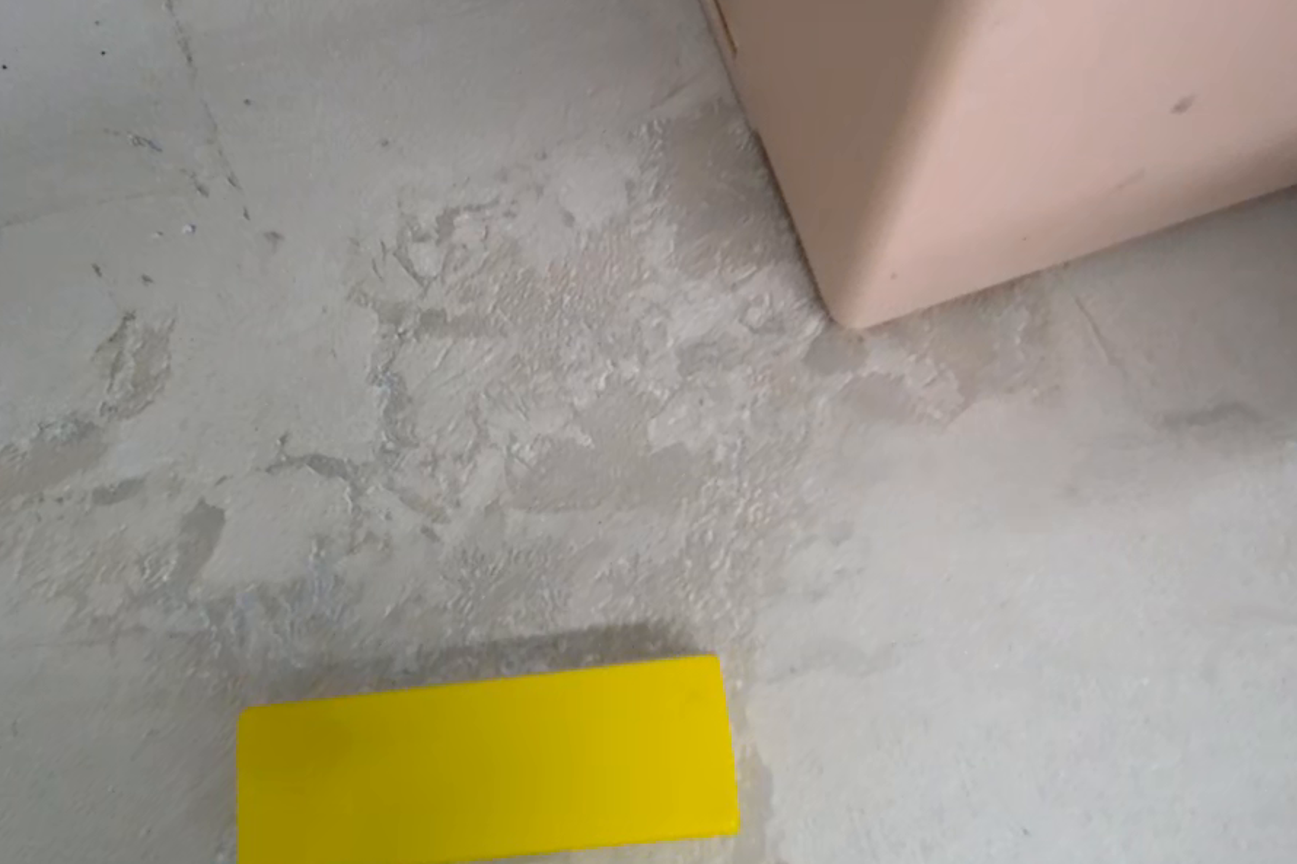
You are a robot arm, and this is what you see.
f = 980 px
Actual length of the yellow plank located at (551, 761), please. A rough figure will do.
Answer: 4 inches
